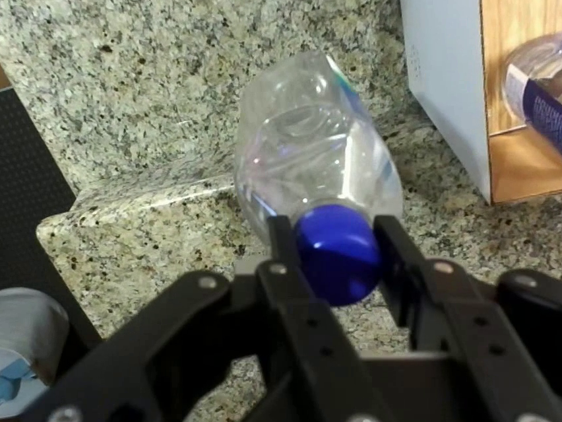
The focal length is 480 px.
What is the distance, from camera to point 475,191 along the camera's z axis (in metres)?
0.53

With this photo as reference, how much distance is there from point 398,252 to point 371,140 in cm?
6.3

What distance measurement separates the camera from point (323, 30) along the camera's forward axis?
0.54m

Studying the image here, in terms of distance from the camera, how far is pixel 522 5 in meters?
0.38

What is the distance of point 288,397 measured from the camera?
0.09 metres

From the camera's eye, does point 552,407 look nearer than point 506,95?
Yes

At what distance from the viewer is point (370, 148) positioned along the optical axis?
0.19 m

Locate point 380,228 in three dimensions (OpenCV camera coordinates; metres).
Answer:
(0.033, 0.006, 0.165)

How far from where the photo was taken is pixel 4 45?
0.54 metres

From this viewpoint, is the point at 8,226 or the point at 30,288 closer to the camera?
the point at 8,226

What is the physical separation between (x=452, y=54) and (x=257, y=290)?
0.32m

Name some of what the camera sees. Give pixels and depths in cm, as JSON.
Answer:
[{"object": "blue cap", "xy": [338, 262], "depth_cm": 15.7}]

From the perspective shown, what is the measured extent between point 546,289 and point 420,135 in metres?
0.40

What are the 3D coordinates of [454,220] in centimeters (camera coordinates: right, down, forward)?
(19.1, 1.1, 55.2)

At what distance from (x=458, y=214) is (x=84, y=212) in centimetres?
42.2

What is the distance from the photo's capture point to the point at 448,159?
1.669 feet

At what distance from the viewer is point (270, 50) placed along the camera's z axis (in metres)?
0.55

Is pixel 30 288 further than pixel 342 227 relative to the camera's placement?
Yes
